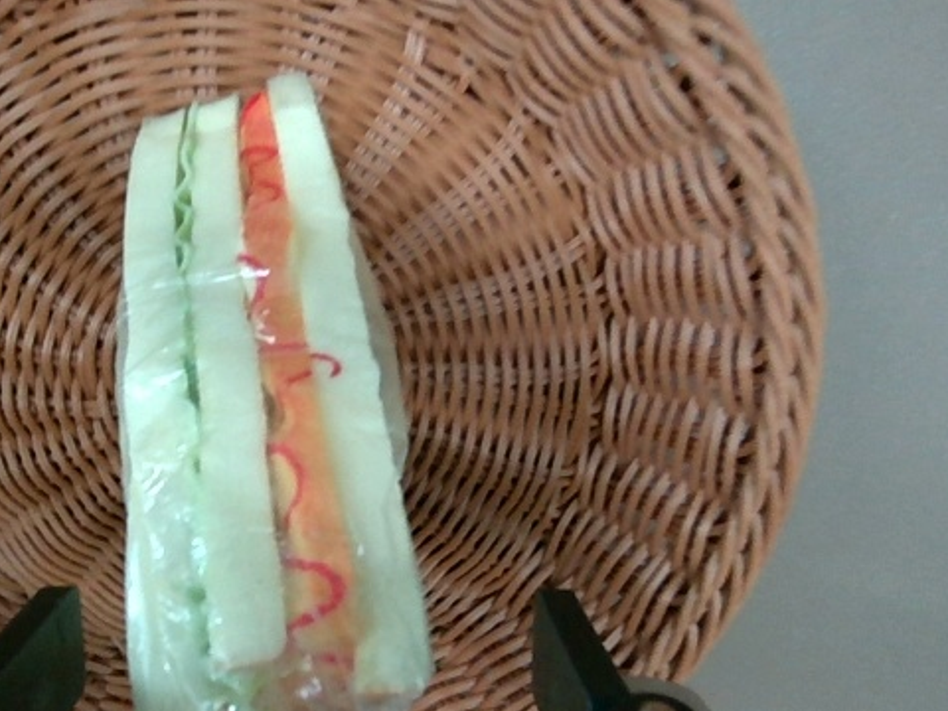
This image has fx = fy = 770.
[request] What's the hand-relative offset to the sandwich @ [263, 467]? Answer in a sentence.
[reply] Seen from the gripper's frame, the fingertips reach the sandwich @ [263, 467] by moving 0.007 meters left, 0.037 meters up and 0.023 meters back.
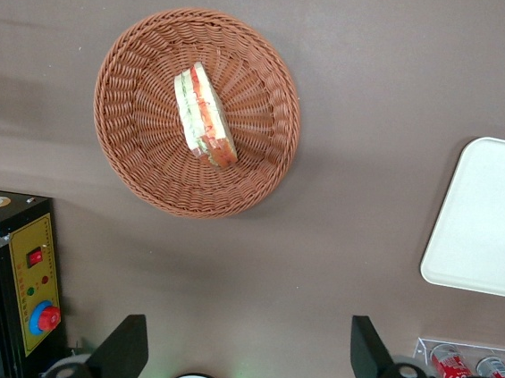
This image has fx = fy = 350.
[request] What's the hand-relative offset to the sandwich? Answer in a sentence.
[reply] Seen from the gripper's frame, the fingertips reach the sandwich by moving 0.079 meters left, 0.125 meters up and 0.305 meters forward.
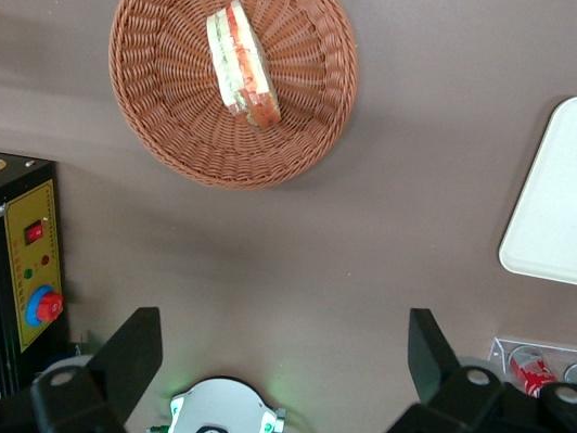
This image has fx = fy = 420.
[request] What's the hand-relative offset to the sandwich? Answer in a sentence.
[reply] Seen from the gripper's frame, the fingertips reach the sandwich by moving 0.066 meters left, 0.122 meters up and 0.303 meters forward.
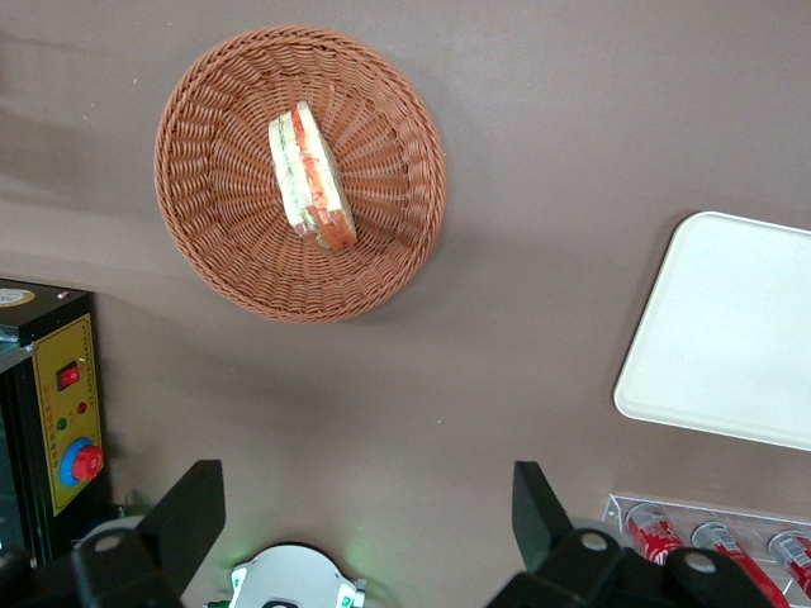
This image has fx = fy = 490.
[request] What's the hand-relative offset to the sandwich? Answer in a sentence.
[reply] Seen from the gripper's frame, the fingertips reach the sandwich by moving 0.073 meters left, 0.122 meters up and 0.303 meters forward.
